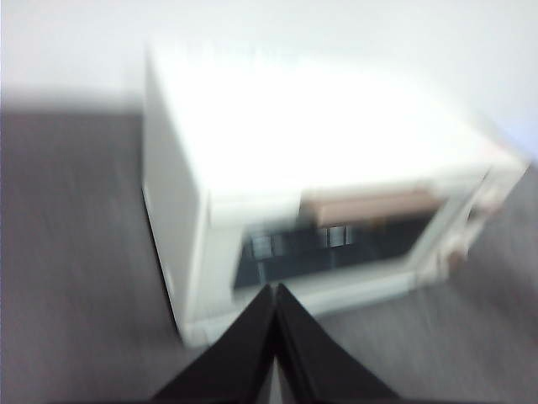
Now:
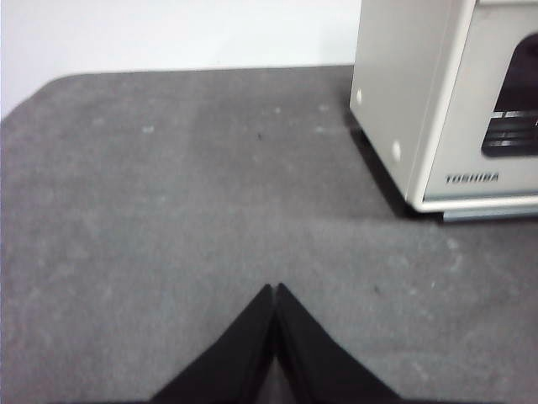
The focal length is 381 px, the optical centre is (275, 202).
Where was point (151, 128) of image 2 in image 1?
out of view
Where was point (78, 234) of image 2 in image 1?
out of view
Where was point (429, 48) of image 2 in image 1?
[182, 226]
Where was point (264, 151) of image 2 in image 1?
[49, 242]
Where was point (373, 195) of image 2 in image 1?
[155, 297]
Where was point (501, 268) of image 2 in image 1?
hidden
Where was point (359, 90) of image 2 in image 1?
[149, 185]
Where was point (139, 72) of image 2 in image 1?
out of view
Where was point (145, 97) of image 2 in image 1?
out of view
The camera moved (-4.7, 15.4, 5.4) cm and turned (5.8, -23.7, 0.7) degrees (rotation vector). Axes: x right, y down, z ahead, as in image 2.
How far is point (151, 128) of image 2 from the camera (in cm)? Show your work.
Match in image 1: out of view, so can't triangulate
Estimated depth: about 49.6 cm
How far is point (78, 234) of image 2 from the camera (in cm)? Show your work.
Match in image 1: out of view, so can't triangulate
Estimated depth: about 32.5 cm
